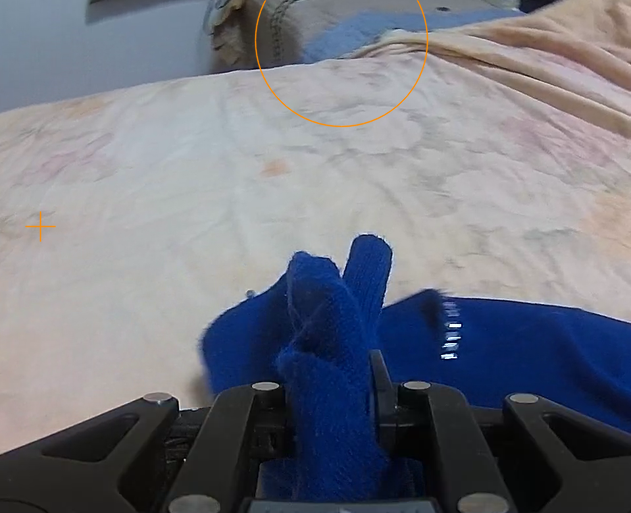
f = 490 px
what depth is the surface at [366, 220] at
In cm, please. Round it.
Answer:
36cm
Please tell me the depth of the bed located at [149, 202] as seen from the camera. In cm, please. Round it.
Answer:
38cm
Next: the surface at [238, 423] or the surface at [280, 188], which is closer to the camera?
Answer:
the surface at [238, 423]
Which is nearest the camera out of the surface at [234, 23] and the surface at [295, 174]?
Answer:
the surface at [295, 174]
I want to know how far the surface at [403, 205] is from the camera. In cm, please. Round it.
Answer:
37cm
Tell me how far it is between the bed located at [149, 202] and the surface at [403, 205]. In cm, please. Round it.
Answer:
20cm
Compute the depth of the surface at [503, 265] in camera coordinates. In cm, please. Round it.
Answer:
32cm
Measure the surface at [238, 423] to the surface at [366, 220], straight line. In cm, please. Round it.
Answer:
29cm
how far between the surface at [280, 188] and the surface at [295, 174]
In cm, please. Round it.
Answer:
2cm
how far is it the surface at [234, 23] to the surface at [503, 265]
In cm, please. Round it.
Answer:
105cm
